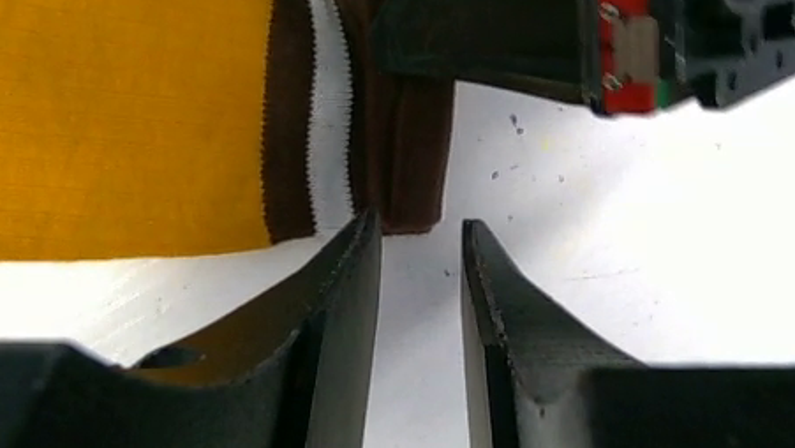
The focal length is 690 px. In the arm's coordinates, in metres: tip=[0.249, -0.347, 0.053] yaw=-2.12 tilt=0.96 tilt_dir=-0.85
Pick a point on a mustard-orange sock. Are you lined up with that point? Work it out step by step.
Mustard-orange sock: at (60, 67)
Going straight down, the gripper lands at: (377, 220)
Offset right in the image: about -0.074 m
Offset up in the image: about 0.035 m
Image right, in the arm's axes = (cos(yaw), sin(yaw)) = (cos(-2.12), sin(-2.12)) = (-0.522, -0.853)
Image up, in the arm's axes = (-sin(yaw), cos(yaw)) = (0.853, -0.522)
Move = offset right * image right + offset up * image up = -0.074 * (-0.522, -0.853) + 0.035 * (0.853, -0.522) = (0.068, 0.045) m
New position = tip + move = (0.249, -0.347) + (0.068, 0.045) = (0.317, -0.302) m
Distance to move = sqrt(0.068^2 + 0.045^2) = 0.082 m
Lined up (within 0.02 m)? 0.082 >= 0.02, so no
